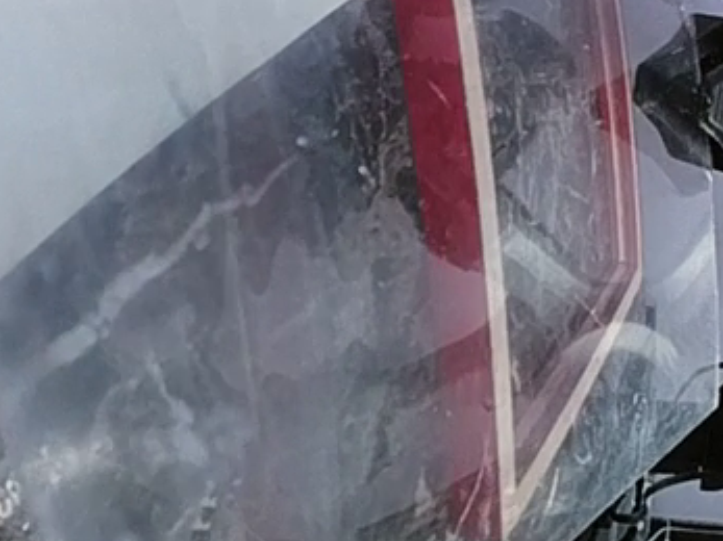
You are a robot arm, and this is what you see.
Check which of pixel (x=276, y=204) and pixel (x=432, y=313) is farther from the camera.
a. pixel (x=432, y=313)
b. pixel (x=276, y=204)
a
What's the z-distance of pixel (x=171, y=286) from the camera?
a. 7.5 cm
b. 13.0 cm
b
what's the real distance pixel (x=161, y=479) to pixel (x=28, y=340)
a. 8.9 cm
b. 4.1 cm
b
Kindly provide the distance between pixel (x=290, y=57) and pixel (x=267, y=159).
a. 2.7 cm
b. 5.4 cm
c. 0.7 cm
d. 1.3 cm
a
how far is it pixel (x=276, y=204) to pixel (x=171, y=286)
a. 3.6 cm
b. 6.3 cm
a
